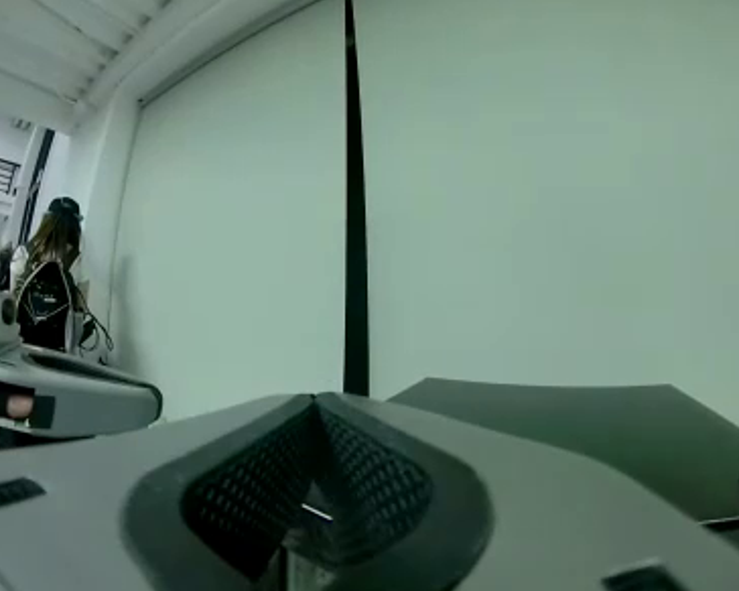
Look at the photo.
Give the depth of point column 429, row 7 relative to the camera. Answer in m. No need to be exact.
The camera is 0.81 m from point column 429, row 7.
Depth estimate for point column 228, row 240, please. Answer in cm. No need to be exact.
Its depth is about 107 cm.
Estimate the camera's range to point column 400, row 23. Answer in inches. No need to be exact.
Depth: 33 in.
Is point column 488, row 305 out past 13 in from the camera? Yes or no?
yes
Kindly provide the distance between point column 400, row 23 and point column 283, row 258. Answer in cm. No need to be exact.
Roughly 96 cm in a straight line.
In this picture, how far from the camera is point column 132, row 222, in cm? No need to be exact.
Somewhere near 138 cm.
